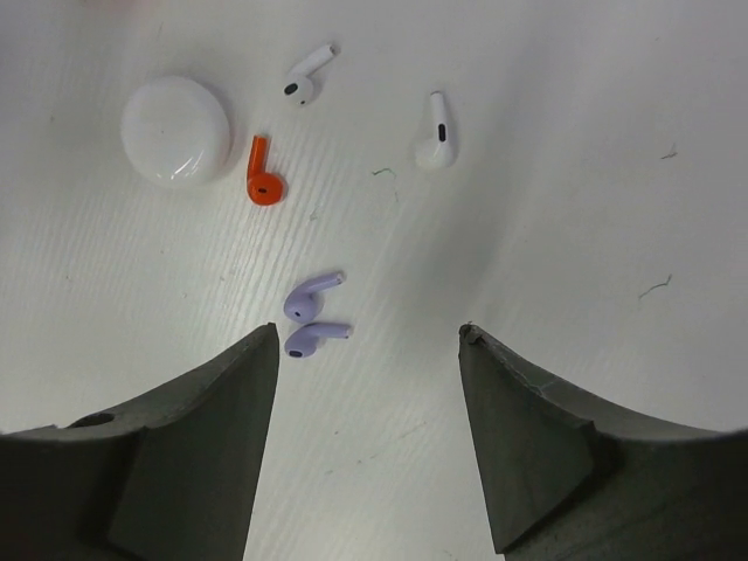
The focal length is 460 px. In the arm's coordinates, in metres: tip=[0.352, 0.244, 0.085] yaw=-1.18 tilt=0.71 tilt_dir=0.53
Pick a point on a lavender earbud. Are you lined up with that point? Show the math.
Lavender earbud: at (302, 344)
Going straight down, the gripper lands at: (387, 288)
Gap right in the image ≈ -0.040 m
Gap up in the image ≈ -0.027 m
Image right, in the arm's axes = (cos(yaw), sin(yaw)) = (cos(-1.18), sin(-1.18)) = (0.381, -0.925)
Image up, in the arm's axes = (-sin(yaw), cos(yaw)) = (0.925, 0.381)
Move = gap right × image right + gap up × image up = -0.040 × (0.381, -0.925) + (-0.027) × (0.925, 0.381) = (-0.040, 0.027) m
Goal = tip + move = (0.352, 0.244) + (-0.040, 0.027) = (0.312, 0.271) m
Distance to move = √((-0.040)² + 0.027²) = 0.048 m
Lined up (within 0.02 m)? 0.048 ≥ 0.02, so no
